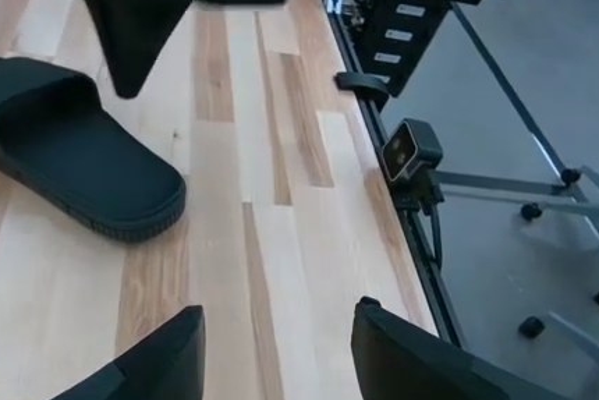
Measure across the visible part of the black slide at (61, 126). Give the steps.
Real size ~ 9.8 cm
Edge pixels: (24, 185), (92, 79)
Size in pixels = sqrt((92 - 24)**2 + (185 - 79)**2) = 126 px
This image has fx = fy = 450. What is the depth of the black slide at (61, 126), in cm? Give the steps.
Depth = focal length * real size / size in pixels = 450 * 9.8 / 126 = 35.0 cm
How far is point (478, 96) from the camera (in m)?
2.358
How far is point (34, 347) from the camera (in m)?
0.274
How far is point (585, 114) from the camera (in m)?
2.444
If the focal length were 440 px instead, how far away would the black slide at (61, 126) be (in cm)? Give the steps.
Depth = focal length * real size / size in pixels = 440 * 9.8 / 126 = 34.2 cm
